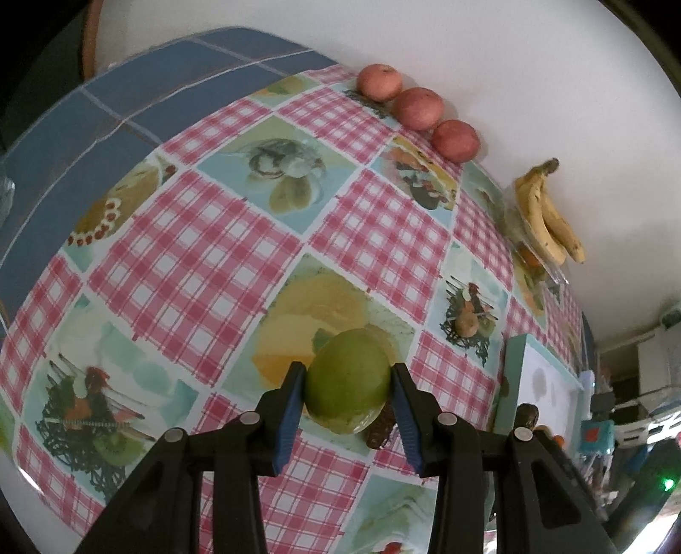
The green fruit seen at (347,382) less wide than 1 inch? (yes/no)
no
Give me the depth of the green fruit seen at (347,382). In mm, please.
106 millimeters
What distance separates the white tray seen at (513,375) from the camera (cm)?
23.9 centimeters
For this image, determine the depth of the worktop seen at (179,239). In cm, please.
15.6 centimeters
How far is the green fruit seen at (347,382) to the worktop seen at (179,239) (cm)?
15.1 centimeters
